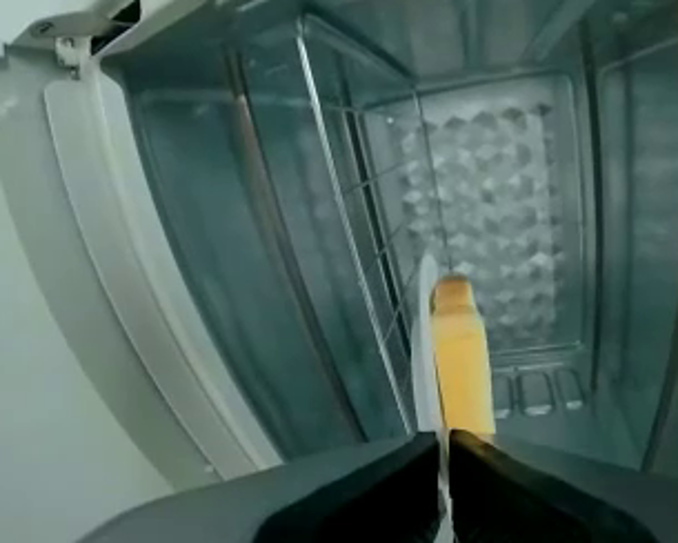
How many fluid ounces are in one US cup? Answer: 8 fluid ounces
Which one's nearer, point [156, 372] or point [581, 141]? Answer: Point [156, 372].
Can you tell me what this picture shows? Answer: A dark gripper is at the opening of a compartment with grey-green walls, a wire rack and a patterned panel, with a thin white piece and a yellow-orange object near its tips.
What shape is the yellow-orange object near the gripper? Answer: It is long and narrow, with a rounded far end.
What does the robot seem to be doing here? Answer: It seems to be putting something into the compartment or taking something out of it.
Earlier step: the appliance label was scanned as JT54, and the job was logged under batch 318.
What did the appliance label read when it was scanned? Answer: The appliance label read JT54.
